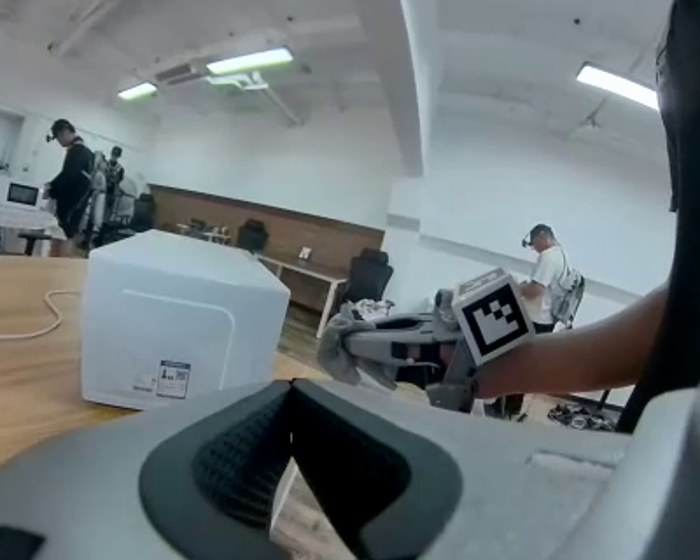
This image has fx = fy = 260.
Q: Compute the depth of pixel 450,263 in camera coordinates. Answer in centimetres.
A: Roughly 335.8 cm.
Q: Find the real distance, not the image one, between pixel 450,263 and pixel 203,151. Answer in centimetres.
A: About 472.7 cm, straight-line.
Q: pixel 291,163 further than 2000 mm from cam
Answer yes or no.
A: Yes.
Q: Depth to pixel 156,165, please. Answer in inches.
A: Roughly 181.0 in from the viewpoint.
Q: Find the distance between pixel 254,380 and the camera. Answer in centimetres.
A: The depth is 41.3 cm.
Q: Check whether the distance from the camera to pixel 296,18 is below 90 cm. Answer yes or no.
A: No.
